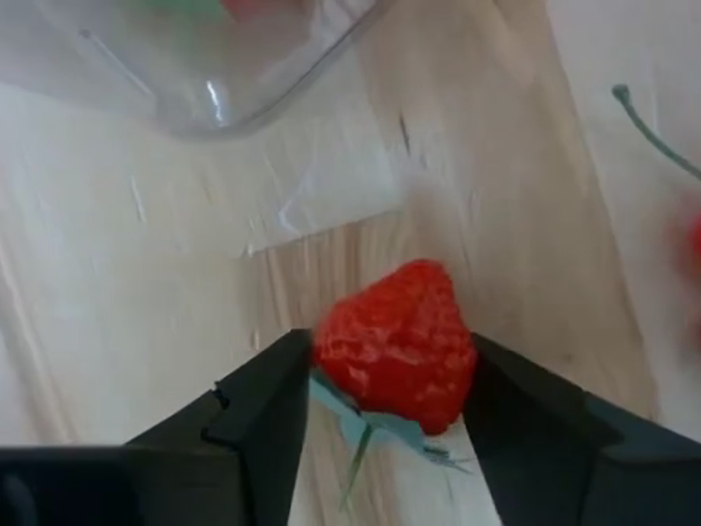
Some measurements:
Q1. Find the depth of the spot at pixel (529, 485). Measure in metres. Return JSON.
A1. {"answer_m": 0.07}

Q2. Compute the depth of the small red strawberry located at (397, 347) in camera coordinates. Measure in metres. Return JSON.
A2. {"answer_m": 0.09}

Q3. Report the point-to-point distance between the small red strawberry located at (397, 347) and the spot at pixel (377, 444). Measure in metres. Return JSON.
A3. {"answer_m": 0.04}

